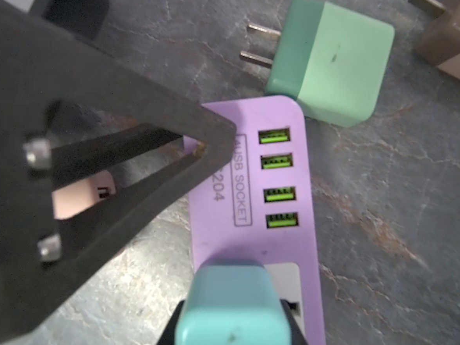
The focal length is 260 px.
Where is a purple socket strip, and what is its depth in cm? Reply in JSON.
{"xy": [229, 209], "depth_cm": 10.4}
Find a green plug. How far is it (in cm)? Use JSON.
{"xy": [328, 64], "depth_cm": 10.9}
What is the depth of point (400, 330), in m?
0.13
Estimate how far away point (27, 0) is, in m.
0.11
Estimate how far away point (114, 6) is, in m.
0.14
